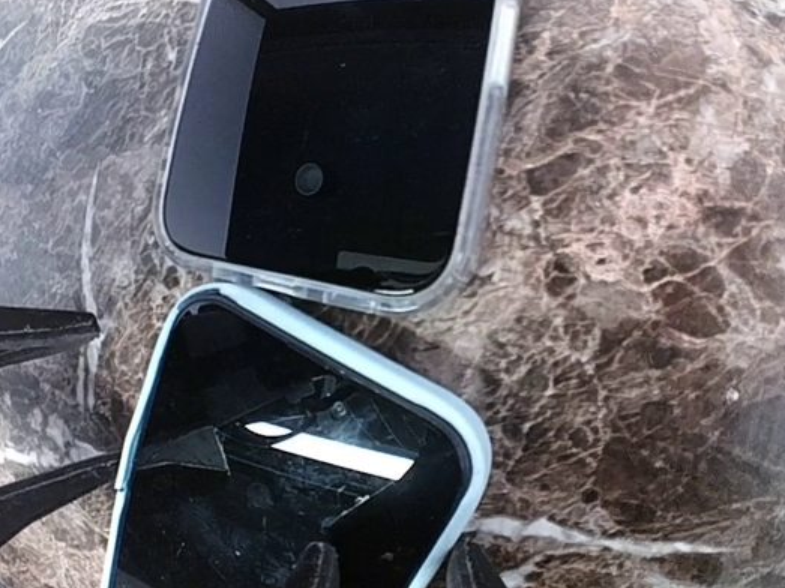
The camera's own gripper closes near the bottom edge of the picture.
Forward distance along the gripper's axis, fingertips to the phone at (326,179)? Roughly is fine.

4 cm

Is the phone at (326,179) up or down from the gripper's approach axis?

up

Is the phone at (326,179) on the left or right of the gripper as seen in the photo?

left

